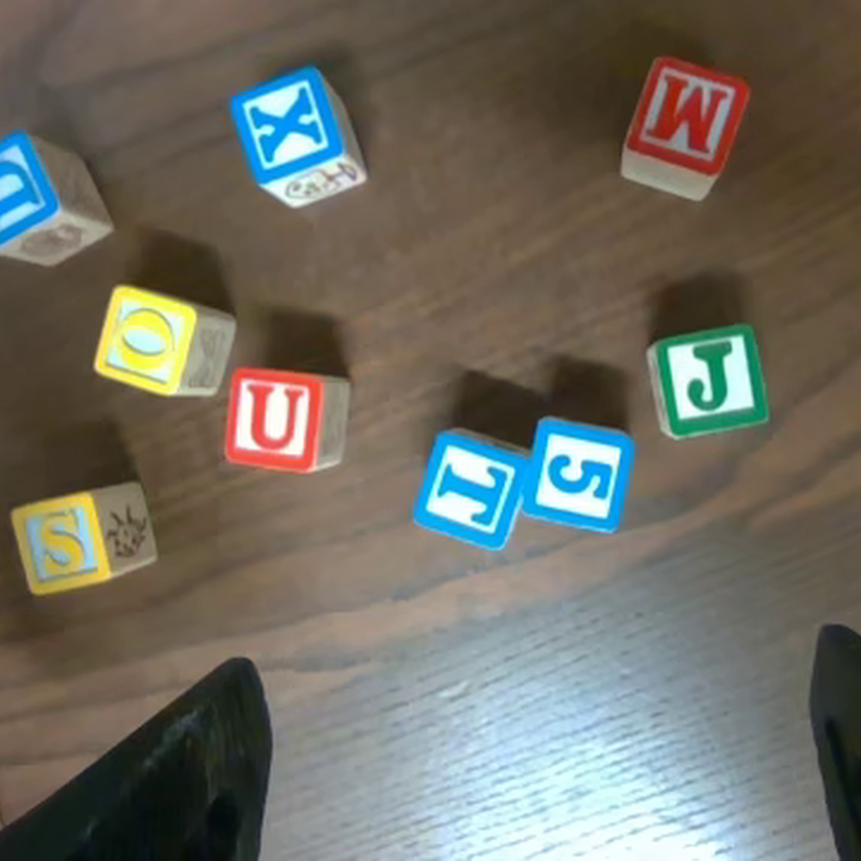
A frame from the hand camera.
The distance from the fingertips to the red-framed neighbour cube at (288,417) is 17.3 centimeters.
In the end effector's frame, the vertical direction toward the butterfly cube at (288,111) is up.
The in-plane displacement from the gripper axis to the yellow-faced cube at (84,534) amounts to 14.4 centimeters to the left and 6.8 centimeters down.
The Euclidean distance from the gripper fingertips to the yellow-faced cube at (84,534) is 21.5 centimeters.
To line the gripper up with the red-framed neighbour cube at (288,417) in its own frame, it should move 7.4 centimeters to the left and 2.9 centimeters down.
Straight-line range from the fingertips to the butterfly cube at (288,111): 21.3 centimeters.
